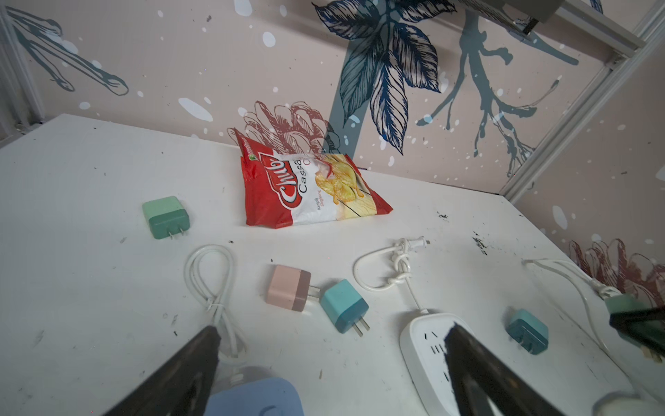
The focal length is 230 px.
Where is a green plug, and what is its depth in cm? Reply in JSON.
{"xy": [167, 217], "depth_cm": 29.4}
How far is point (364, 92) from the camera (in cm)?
53.1
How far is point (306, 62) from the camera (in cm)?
47.4
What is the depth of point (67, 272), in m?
0.242
